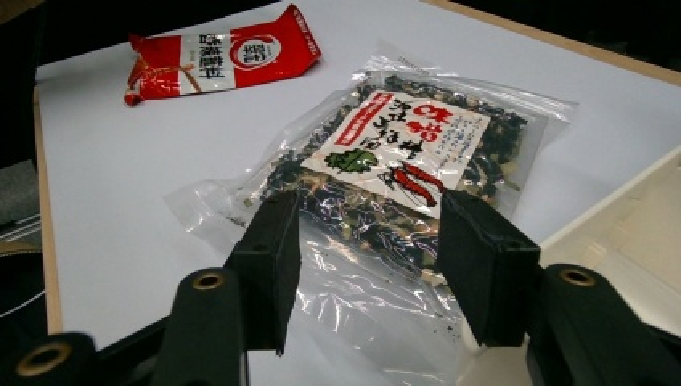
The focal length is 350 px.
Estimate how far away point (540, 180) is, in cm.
24.7
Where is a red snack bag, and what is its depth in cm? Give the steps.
Pixel: (264, 52)
Edge pixels: (132, 71), (312, 38)
Size in pixels = √((312 − 132)² + (71 − 38)²) = 183 px
Physical size ≈ 20.5 cm
Depth = focal length × physical size / size in pixels = 350 × 20.5 / 183 = 39.2 cm
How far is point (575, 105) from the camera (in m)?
0.30
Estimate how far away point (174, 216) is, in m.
0.25
